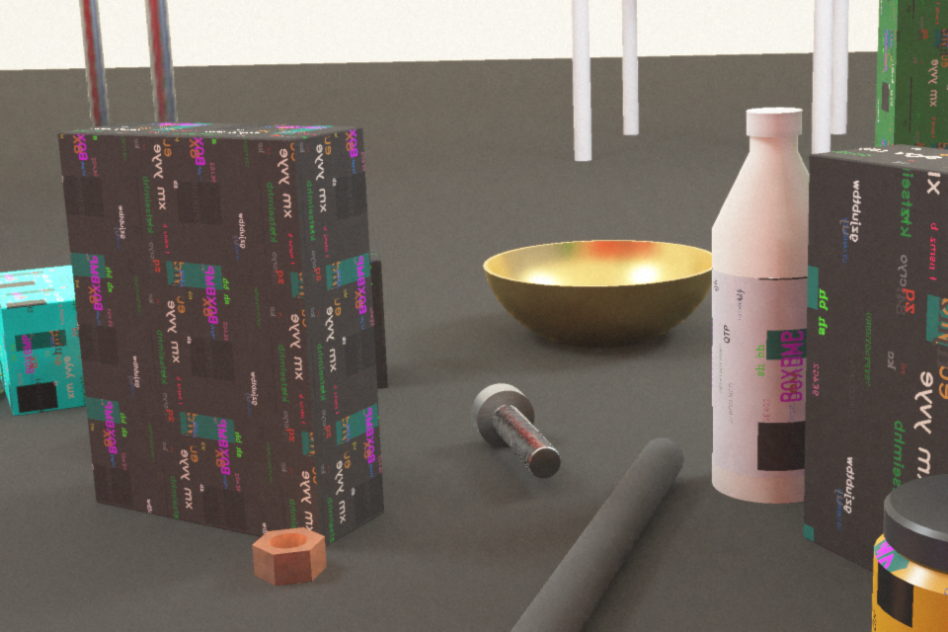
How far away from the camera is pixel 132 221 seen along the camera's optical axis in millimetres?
778

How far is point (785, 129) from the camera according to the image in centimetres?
77.1

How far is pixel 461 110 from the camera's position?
3.332m

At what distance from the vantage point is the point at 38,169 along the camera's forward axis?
2500 millimetres

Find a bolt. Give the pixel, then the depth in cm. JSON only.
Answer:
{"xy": [512, 426], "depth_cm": 87.0}

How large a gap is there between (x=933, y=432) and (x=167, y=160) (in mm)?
410

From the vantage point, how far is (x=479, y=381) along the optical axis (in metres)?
1.066

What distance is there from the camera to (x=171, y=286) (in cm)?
77.3

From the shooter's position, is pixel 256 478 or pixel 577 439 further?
pixel 577 439

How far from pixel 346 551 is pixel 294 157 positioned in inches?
8.27

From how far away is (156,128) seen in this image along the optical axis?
0.791 m

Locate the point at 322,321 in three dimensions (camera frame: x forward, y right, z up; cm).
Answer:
(74.2, -7.9, -0.3)

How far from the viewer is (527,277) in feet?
4.077

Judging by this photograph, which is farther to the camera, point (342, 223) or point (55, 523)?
point (55, 523)

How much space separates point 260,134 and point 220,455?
179mm

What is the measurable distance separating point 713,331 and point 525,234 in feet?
2.868

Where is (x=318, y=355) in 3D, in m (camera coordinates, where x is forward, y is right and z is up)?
(0.742, -0.081, -0.020)

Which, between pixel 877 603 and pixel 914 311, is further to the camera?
pixel 914 311
